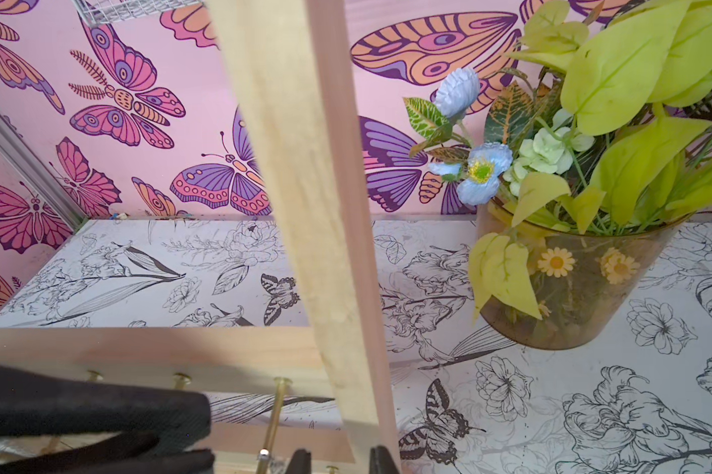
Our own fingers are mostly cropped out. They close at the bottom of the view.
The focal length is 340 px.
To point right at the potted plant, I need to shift 223 mm to the right and 75 mm up.
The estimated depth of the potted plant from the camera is 239 mm.
